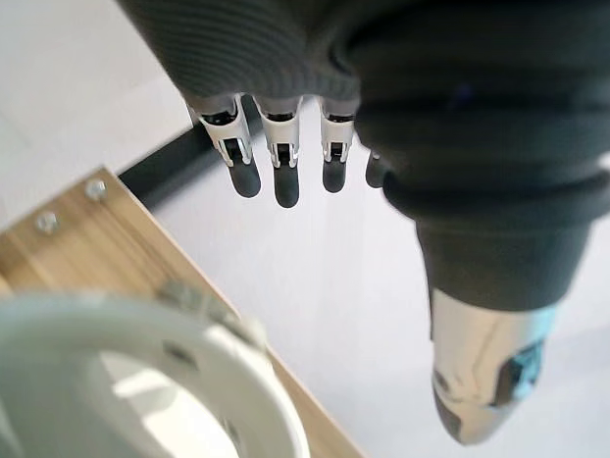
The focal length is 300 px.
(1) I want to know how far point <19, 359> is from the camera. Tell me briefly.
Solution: Point <19, 359> lies at roughly 0.11 meters from the camera.
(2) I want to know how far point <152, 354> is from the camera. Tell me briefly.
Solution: Point <152, 354> lies at roughly 0.13 meters from the camera.
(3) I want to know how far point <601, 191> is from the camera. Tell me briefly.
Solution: Point <601, 191> lies at roughly 0.04 meters from the camera.
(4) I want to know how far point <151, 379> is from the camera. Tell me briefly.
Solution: Point <151, 379> lies at roughly 0.13 meters from the camera.
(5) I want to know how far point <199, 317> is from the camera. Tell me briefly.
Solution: Point <199, 317> lies at roughly 0.14 meters from the camera.
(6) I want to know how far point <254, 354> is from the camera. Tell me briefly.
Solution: Point <254, 354> lies at roughly 0.14 meters from the camera.
